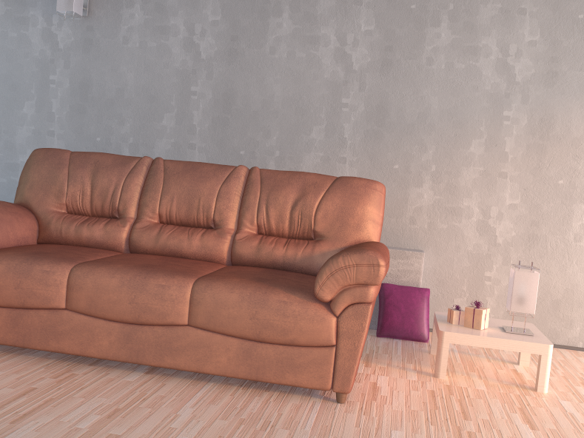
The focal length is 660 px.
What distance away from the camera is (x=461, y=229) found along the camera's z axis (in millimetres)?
4295

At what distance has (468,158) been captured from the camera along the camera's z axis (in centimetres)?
427

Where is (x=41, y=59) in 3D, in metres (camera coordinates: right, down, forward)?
(-1.79, -1.14, 4.74)

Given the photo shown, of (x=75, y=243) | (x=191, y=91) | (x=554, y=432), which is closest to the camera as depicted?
(x=554, y=432)

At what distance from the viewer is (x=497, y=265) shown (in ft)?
14.0

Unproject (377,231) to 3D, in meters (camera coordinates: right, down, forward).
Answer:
(0.44, 0.06, 3.40)

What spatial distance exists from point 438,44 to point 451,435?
268cm

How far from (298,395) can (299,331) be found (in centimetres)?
30

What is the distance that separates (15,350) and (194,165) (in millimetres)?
1299

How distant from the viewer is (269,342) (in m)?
2.74

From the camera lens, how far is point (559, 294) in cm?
421

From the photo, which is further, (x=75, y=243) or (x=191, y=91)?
(x=191, y=91)

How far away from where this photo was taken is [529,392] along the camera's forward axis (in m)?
3.15

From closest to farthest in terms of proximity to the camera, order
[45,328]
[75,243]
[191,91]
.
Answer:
1. [45,328]
2. [75,243]
3. [191,91]

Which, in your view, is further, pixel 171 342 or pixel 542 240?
pixel 542 240

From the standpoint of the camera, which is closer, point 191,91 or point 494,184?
point 494,184

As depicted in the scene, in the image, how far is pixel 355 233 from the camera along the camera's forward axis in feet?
11.0

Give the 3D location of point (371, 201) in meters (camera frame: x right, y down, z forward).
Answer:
(0.41, -0.09, 3.42)

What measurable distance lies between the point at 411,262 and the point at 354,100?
1.14 m

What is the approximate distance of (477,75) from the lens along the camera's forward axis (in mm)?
4239

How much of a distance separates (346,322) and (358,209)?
86 centimetres

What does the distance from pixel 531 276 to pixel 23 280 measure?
95.7 inches

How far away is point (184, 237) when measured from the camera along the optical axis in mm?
3413
